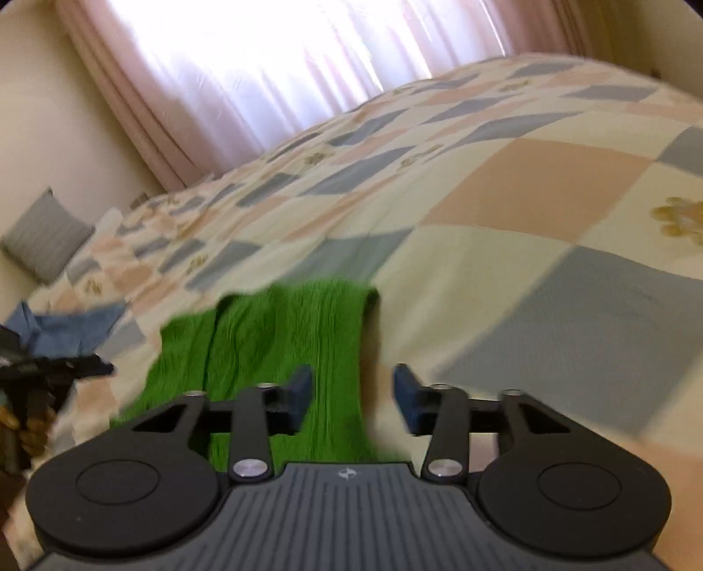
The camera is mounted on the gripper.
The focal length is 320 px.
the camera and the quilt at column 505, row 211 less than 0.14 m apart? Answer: Nope.
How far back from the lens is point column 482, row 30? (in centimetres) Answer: 109.0 cm.
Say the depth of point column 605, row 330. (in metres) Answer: 0.147 m.
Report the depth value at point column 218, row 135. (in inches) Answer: 65.5 in.
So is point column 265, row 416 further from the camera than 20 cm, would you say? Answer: Nope.
